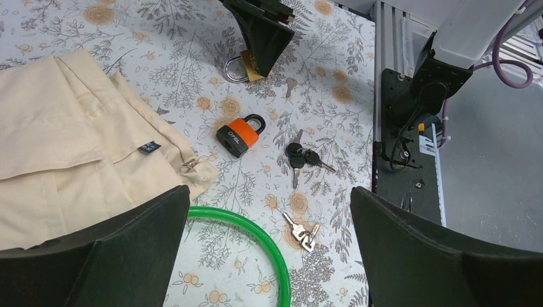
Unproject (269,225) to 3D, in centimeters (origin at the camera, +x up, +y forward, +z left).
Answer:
(-9.4, 36.4, 0.3)

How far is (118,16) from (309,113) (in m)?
0.330

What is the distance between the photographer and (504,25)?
33.2 centimetres

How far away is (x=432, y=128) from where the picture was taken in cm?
52.3

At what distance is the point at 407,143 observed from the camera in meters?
0.476

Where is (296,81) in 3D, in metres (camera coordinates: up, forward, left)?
(0.122, 0.477, -0.043)

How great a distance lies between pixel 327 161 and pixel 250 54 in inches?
8.16

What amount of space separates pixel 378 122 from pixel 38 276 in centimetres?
50.5

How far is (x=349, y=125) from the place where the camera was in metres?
0.471

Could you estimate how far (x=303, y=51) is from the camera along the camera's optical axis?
1.681ft

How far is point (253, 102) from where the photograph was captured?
0.436 metres

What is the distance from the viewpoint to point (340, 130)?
460mm

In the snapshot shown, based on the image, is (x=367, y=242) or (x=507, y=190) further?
(x=507, y=190)

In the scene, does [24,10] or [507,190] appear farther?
[507,190]

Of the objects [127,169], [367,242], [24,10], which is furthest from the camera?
[24,10]

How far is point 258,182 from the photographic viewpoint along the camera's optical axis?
1.261ft

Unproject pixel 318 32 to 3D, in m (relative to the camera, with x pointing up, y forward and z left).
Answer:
(0.234, 0.544, -0.091)

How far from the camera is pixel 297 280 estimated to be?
0.346 meters

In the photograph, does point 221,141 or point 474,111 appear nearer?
point 221,141

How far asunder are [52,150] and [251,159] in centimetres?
22.3

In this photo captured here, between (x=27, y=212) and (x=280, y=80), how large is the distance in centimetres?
36.3

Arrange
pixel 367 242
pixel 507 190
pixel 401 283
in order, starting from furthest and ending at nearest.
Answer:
pixel 507 190
pixel 367 242
pixel 401 283

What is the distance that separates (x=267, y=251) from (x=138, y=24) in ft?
1.277
